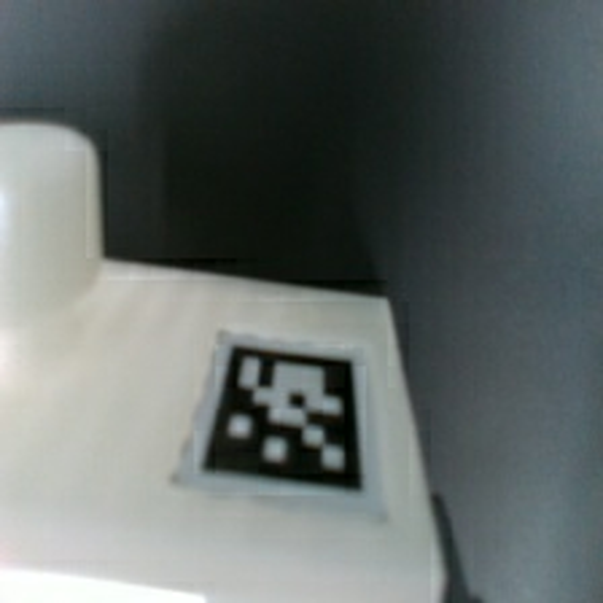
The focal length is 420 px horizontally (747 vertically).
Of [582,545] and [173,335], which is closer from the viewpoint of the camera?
[173,335]

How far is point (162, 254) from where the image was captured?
0.278 feet

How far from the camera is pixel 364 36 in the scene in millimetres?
76

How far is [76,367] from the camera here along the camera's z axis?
2.47 inches

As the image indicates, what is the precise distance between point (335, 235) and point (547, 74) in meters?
0.041

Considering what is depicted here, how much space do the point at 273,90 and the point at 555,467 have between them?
0.244ft

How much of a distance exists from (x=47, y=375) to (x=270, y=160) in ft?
0.136

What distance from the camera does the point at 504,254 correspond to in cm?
8.3

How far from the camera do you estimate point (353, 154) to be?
8.0 centimetres

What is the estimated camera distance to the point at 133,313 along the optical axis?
0.073m

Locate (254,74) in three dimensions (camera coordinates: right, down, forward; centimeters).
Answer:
(-0.9, -2.3, 7.7)

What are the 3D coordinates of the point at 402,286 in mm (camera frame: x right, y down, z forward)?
(19, -1, 85)

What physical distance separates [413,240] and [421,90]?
0.052 ft

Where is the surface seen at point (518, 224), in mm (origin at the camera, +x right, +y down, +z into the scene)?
(40, -8, 81)

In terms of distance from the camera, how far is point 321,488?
0.174 feet

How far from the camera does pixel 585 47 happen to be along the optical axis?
0.245 feet

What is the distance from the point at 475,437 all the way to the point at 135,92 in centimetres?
7.8

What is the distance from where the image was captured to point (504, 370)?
0.088 meters

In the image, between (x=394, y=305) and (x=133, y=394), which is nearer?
(x=133, y=394)
